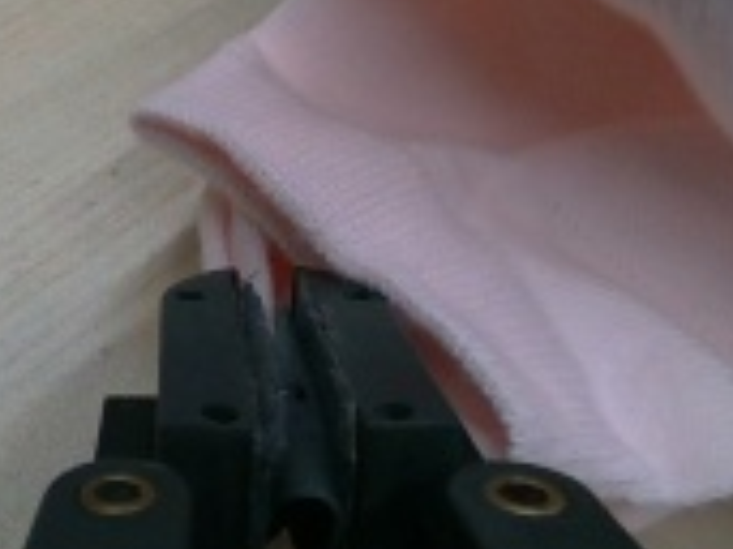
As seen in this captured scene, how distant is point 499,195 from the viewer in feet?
0.372

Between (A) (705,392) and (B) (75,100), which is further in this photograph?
(B) (75,100)

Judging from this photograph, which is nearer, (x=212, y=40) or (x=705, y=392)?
(x=705, y=392)

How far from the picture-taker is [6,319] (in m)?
0.111

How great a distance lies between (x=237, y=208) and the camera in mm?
107

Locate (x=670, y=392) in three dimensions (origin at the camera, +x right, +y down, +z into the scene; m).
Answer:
(0.029, 0.012, 0.098)

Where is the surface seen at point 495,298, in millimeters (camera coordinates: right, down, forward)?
(12, 2, 98)

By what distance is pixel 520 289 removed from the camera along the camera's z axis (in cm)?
10.1

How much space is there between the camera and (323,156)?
0.329 feet

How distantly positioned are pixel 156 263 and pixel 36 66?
1.54 inches

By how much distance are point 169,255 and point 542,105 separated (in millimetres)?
52

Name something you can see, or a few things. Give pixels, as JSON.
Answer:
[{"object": "sock", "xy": [649, 285]}]

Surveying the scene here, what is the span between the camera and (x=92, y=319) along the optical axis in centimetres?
11.5

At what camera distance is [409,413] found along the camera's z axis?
7.0 centimetres

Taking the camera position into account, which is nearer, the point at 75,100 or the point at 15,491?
the point at 15,491

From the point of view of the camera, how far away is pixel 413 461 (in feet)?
0.222

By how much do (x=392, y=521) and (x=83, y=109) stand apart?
90mm
